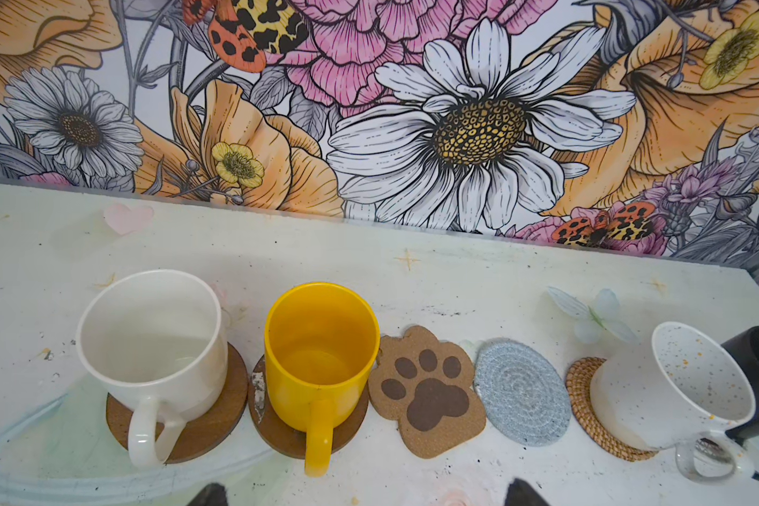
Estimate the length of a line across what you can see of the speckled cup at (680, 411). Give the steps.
Real size ~ 10.8 cm
Opposite edges: (659, 450), (718, 344)
Size in pixels = sqrt((718 - 659)**2 + (450 - 344)**2) = 121 px
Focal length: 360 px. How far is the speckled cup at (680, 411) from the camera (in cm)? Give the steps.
Depth = focal length * real size / size in pixels = 360 * 10.8 / 121 = 32.1 cm
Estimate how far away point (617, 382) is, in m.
0.340
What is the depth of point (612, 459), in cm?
36.0
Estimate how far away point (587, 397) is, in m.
0.388
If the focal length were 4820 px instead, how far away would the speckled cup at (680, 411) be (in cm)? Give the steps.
Depth = focal length * real size / size in pixels = 4820 * 10.8 / 121 = 430.2 cm
